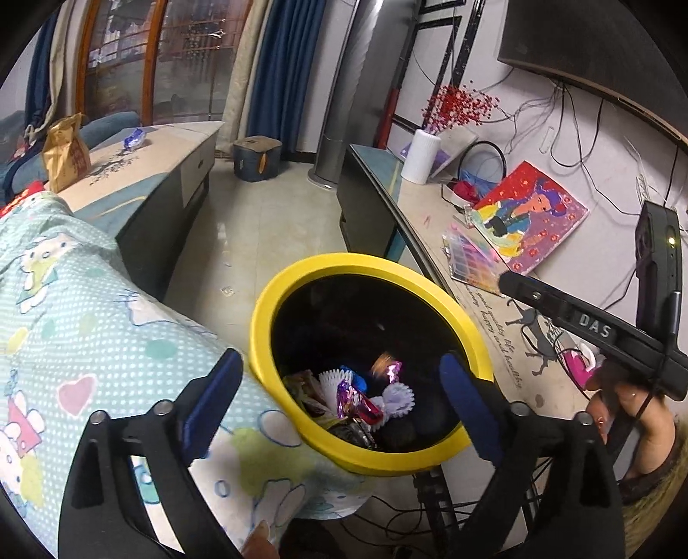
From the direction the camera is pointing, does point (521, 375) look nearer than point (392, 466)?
No

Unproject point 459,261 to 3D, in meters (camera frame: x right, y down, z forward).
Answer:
(0.249, -0.045, 0.524)

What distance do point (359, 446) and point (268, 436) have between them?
0.252m

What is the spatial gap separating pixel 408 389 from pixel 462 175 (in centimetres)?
88.9

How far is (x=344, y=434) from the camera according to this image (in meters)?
0.339

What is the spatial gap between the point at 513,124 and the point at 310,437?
3.307 ft

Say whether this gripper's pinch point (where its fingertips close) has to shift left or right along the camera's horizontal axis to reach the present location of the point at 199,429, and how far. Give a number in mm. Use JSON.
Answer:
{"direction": "left", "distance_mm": 44}

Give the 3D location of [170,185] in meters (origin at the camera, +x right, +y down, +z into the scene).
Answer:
(-0.567, -0.322, 0.695)

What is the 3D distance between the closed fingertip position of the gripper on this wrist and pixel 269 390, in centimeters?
9.0

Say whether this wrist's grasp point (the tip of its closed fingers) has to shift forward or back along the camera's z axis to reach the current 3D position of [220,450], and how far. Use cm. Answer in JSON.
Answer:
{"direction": "back", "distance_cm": 2.0}

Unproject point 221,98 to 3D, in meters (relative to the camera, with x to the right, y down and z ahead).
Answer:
(-0.989, -1.512, 1.609)

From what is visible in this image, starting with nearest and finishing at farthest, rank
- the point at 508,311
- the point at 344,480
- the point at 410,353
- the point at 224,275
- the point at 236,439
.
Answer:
the point at 236,439 → the point at 344,480 → the point at 410,353 → the point at 508,311 → the point at 224,275

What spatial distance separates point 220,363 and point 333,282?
0.836ft

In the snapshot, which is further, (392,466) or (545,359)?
(545,359)

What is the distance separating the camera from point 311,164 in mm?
1975

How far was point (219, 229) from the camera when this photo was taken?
1.158 meters

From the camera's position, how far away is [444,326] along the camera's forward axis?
13.25 inches

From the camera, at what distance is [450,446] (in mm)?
184

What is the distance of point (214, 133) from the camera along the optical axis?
1.067 meters

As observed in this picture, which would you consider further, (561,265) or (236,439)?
(561,265)

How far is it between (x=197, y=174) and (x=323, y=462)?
4.146 feet

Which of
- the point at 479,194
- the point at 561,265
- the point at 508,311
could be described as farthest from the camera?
the point at 479,194

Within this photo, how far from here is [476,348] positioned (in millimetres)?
289

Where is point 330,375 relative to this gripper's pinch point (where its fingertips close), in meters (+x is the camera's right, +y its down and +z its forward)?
(-0.020, 0.116, 0.280)

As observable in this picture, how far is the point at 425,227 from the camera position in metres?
0.651

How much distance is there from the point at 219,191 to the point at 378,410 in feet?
4.924

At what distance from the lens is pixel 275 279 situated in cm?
27.7
